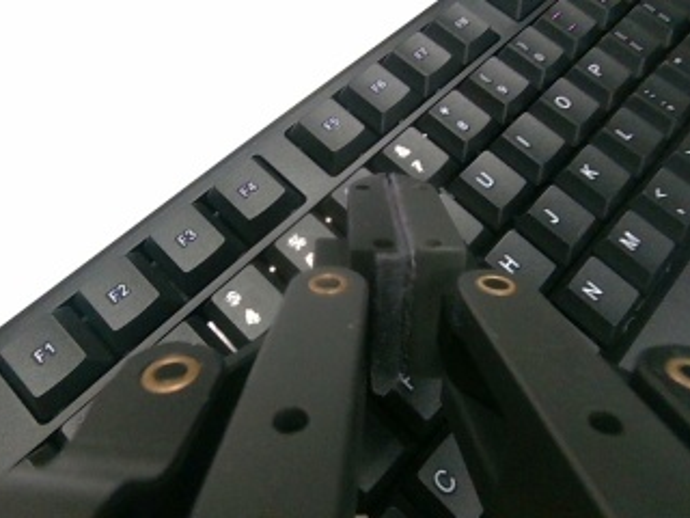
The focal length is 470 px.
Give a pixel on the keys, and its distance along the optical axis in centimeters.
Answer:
[529, 143], 12.5 centimeters

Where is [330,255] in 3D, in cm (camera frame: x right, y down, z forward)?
(-0.3, -0.1, 9.0)

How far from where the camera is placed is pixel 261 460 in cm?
4.7

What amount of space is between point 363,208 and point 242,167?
40 mm

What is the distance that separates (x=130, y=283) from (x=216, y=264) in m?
0.019

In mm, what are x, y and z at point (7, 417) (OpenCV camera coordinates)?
(-69, 32, 96)

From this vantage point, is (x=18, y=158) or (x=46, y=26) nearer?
(x=18, y=158)

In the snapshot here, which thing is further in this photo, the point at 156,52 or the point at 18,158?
the point at 156,52

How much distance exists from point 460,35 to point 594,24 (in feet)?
0.145

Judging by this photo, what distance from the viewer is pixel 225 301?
4.08 inches

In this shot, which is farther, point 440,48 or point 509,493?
point 440,48

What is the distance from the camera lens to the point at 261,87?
0.514 ft

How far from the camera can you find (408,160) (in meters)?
0.121

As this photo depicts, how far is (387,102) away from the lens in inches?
5.02

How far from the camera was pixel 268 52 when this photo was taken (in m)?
0.163

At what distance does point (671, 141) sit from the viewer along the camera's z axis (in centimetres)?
13.4

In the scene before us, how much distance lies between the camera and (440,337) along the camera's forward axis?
0.084 metres

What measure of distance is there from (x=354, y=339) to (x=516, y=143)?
0.284 ft
